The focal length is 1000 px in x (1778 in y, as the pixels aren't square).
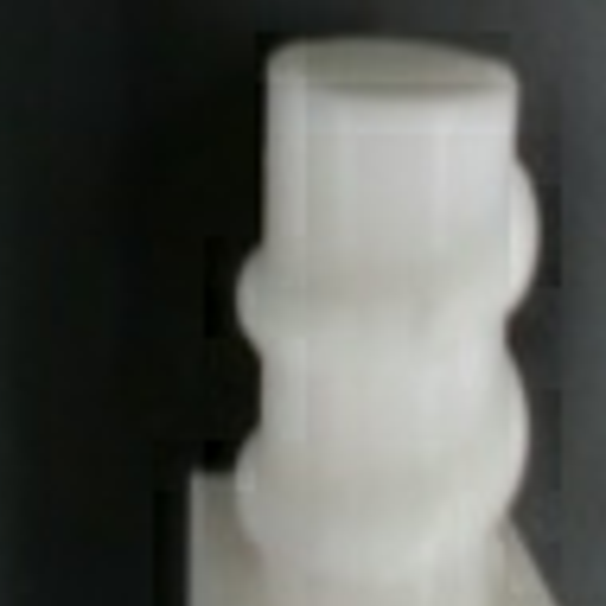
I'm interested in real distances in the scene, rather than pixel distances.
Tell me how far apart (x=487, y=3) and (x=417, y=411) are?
31mm

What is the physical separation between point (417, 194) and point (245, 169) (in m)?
0.03

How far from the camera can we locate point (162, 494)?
99mm

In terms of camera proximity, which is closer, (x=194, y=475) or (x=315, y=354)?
(x=315, y=354)

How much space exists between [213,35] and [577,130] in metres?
0.04

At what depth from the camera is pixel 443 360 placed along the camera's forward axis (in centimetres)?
7.7

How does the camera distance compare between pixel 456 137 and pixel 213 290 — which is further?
pixel 213 290

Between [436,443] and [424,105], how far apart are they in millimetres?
15

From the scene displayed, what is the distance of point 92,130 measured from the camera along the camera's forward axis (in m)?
0.09

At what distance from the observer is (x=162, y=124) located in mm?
94

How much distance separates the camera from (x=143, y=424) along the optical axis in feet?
0.32

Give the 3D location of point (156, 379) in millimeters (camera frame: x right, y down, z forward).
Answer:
(-14, 4, 97)

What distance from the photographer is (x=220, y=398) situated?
0.323ft

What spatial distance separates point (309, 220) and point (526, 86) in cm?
3.2

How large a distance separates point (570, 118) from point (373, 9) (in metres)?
0.02

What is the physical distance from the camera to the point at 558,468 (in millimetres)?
105

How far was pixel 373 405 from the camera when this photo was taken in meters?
0.08

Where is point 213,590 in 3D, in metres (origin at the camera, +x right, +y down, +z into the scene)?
(-0.008, 0.014, 0.085)

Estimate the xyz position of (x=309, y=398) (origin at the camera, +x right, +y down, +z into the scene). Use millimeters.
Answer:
(0, 4, 77)

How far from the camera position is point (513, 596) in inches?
3.37
